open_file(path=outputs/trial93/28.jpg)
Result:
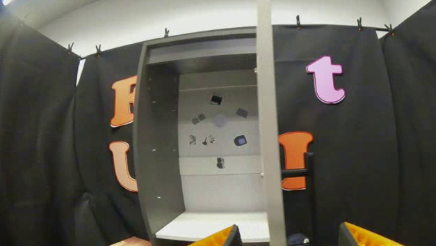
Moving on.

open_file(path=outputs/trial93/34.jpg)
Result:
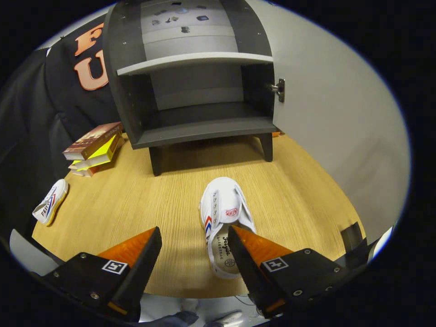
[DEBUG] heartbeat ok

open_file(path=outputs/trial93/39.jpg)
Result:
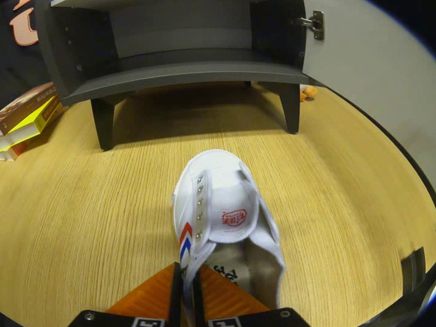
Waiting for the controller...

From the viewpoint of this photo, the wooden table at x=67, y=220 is 0.193 m away.
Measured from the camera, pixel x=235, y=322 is 0.058 m away.
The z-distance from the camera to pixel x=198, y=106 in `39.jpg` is 0.426 m.
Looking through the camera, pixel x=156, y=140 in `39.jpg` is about 0.324 m away.
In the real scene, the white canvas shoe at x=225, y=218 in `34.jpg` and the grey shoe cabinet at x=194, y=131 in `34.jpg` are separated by 0.228 m, point to point.
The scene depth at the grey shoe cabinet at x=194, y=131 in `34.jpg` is 0.333 m.
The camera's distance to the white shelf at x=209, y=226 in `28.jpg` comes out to 0.634 m.
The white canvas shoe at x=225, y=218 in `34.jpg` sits 0.195 m from the camera.
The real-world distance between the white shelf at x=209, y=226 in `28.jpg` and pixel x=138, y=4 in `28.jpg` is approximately 1.784 m.
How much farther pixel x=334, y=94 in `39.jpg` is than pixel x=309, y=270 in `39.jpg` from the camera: 0.425 m.
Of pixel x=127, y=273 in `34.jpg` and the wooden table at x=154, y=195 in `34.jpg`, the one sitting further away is the wooden table at x=154, y=195 in `34.jpg`.
